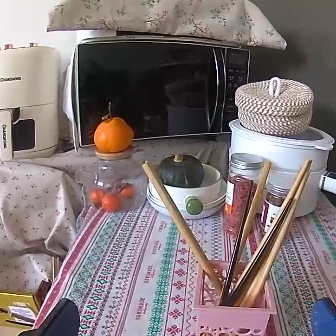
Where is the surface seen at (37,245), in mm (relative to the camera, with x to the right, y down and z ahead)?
(-352, 189, 688)

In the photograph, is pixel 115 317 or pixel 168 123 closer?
pixel 115 317

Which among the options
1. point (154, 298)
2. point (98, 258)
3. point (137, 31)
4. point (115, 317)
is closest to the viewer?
point (115, 317)

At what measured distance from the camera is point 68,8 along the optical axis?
0.50m

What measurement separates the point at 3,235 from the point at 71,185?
0.717ft

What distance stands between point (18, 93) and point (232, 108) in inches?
21.63

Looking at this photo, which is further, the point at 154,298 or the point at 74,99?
the point at 74,99

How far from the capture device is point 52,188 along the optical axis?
25.39 inches

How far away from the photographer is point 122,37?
23.67 inches

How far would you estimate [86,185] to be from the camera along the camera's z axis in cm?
61.5

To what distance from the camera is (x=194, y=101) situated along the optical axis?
722 millimetres

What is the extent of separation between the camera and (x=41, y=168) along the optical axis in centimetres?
64.3

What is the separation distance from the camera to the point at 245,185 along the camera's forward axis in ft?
1.61

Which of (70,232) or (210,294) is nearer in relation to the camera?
(210,294)

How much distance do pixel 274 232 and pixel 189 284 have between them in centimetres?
18.6

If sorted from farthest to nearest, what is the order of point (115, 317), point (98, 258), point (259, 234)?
point (259, 234), point (98, 258), point (115, 317)

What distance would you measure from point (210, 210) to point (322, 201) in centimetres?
32.3

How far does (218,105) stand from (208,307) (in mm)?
596

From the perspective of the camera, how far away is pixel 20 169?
0.63 m

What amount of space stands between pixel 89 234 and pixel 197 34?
515 mm

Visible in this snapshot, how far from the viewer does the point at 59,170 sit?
655 mm

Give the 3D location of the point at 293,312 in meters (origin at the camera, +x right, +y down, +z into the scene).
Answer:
(0.171, 0.193, 0.327)

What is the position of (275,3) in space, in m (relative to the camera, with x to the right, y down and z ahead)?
(0.338, -0.580, 0.813)
